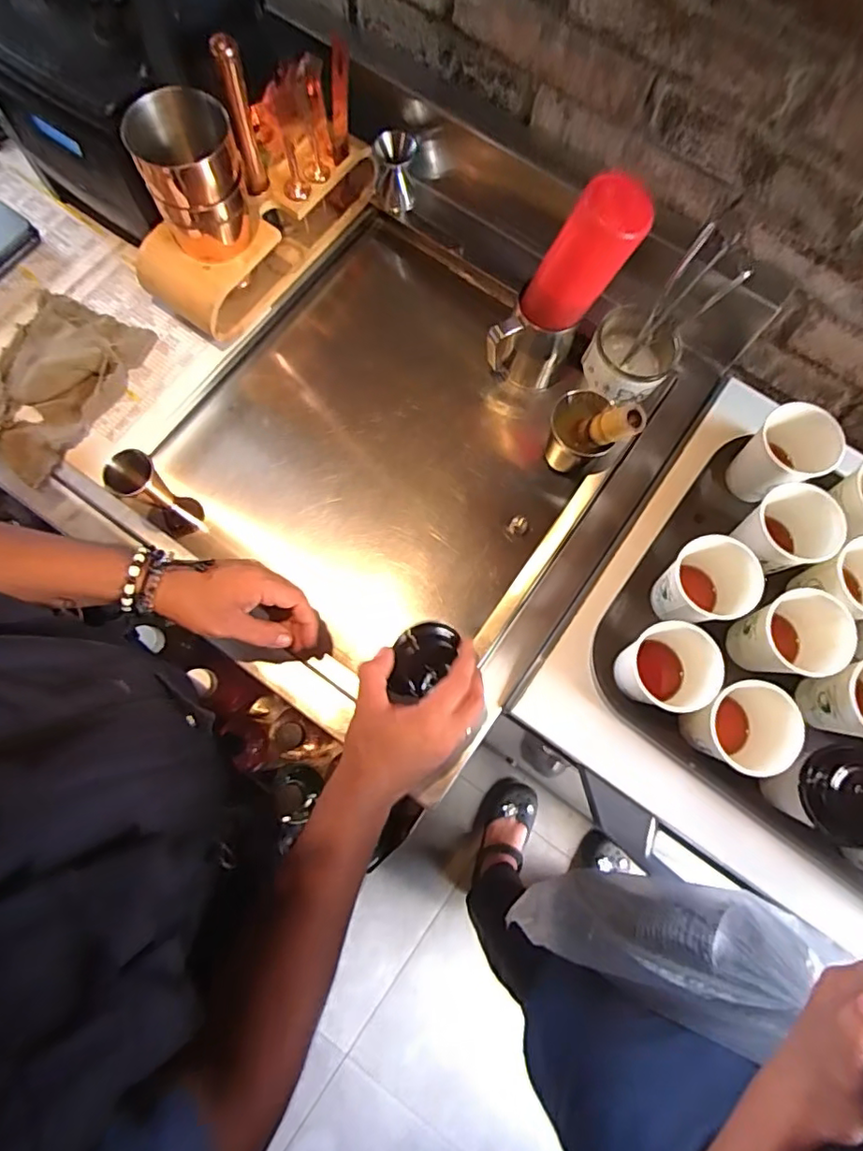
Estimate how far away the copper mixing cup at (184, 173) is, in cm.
55.2
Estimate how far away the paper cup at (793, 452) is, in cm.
58.1
